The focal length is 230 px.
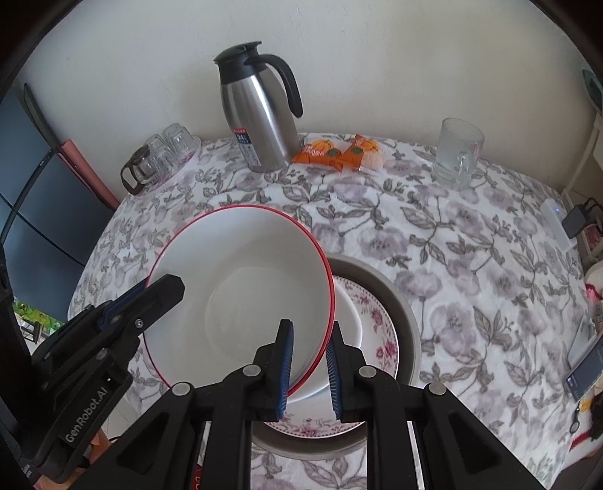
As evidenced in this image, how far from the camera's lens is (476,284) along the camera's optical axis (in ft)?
0.89

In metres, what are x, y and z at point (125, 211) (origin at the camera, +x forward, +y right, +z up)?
(0.552, -0.569, 0.172)

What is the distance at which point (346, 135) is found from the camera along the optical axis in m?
0.47

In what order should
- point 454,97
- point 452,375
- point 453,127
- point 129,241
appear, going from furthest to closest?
1. point 129,241
2. point 454,97
3. point 453,127
4. point 452,375

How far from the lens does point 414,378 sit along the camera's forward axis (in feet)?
0.63

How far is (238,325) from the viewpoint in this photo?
155 millimetres

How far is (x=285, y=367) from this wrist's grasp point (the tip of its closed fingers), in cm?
4.7

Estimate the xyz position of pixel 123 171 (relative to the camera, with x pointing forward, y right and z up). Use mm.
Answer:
(479, -537, 277)

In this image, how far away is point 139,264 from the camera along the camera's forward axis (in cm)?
42.1

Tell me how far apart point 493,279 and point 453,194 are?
0.565 feet

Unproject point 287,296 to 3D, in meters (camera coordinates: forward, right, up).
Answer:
(0.150, -0.012, -0.020)

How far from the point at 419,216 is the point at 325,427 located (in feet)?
1.04

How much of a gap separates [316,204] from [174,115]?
614mm

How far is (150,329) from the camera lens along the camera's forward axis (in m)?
0.12

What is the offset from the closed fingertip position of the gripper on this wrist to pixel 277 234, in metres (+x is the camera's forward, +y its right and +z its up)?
(0.007, -0.018, 0.055)

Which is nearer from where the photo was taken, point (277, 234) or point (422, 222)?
point (277, 234)

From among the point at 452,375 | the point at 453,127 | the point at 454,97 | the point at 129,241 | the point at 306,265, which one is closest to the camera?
the point at 306,265

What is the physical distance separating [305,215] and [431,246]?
0.21 m

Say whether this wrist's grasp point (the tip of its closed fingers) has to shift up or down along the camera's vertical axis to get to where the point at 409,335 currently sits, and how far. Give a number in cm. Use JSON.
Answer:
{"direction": "down", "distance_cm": 3.5}

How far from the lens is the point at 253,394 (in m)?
0.07

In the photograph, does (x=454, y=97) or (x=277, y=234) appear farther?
(x=454, y=97)

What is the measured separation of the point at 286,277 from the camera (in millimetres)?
152

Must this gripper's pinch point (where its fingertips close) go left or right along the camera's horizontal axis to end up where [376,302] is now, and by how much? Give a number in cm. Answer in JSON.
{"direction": "right", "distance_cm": 7.4}

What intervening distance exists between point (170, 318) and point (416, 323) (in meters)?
0.22

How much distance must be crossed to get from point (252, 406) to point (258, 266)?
0.358ft

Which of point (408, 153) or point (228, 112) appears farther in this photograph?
point (408, 153)

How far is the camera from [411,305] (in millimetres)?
282
